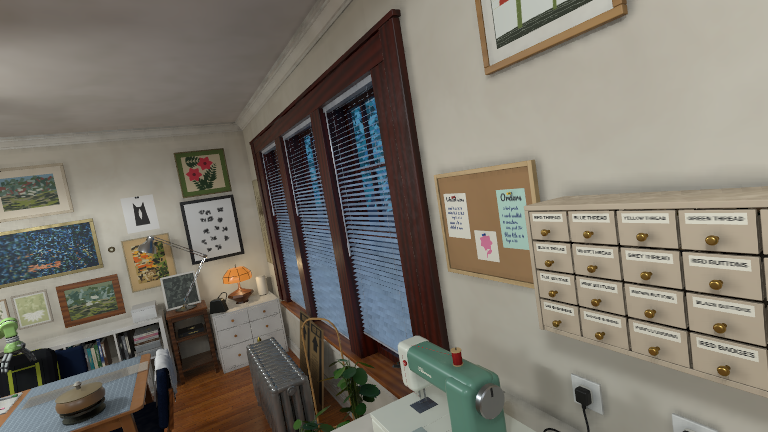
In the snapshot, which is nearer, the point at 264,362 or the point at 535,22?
the point at 535,22

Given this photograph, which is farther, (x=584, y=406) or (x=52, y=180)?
(x=52, y=180)

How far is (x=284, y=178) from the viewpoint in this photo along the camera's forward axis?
324.9 centimetres

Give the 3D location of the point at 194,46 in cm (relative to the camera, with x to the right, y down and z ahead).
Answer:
(-107.5, -96.2, 222.4)

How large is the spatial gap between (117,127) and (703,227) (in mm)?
4513

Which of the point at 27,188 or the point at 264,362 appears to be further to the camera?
the point at 27,188

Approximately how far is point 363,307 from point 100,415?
4.676 feet

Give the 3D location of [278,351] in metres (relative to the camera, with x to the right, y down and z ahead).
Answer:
(-0.801, 1.029, 2.978)

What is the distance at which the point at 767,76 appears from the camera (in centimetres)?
64.5

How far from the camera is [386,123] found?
168.4 cm

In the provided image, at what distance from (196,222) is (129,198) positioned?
66.4 cm

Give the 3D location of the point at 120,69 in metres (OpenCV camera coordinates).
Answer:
(-1.601, -0.890, 2.382)

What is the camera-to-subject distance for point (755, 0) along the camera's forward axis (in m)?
0.641

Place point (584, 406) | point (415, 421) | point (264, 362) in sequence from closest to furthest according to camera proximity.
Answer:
point (584, 406) < point (415, 421) < point (264, 362)

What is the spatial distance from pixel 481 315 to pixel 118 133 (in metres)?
4.072

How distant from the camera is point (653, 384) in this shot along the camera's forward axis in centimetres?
90.3

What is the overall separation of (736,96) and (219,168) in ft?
14.599

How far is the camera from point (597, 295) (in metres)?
0.816

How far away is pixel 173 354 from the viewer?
164.62 inches

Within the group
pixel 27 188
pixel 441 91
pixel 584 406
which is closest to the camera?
pixel 584 406

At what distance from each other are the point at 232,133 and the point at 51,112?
168.3cm

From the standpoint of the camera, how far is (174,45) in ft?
7.114

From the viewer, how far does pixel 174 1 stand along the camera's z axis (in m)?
1.722
